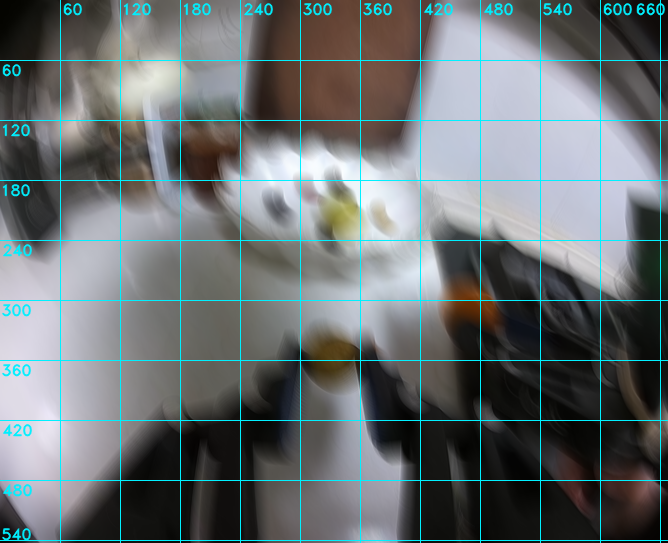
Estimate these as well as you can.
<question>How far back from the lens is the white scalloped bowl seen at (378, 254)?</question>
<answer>About 0.217 metres</answer>
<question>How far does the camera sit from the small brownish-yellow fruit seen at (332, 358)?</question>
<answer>About 0.111 metres</answer>
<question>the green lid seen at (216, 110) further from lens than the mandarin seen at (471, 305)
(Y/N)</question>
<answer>Y</answer>
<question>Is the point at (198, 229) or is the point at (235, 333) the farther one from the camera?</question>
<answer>The point at (198, 229)</answer>
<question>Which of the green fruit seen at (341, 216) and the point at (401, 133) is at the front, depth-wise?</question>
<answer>The green fruit seen at (341, 216)</answer>
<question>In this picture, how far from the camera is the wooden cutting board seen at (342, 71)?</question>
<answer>About 0.287 metres</answer>
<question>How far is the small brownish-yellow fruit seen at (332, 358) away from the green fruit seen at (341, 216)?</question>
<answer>About 0.210 metres</answer>
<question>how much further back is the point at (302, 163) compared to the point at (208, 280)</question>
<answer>About 0.134 metres</answer>
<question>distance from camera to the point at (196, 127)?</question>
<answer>About 0.266 metres</answer>
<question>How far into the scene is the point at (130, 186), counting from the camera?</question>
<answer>About 0.309 metres</answer>
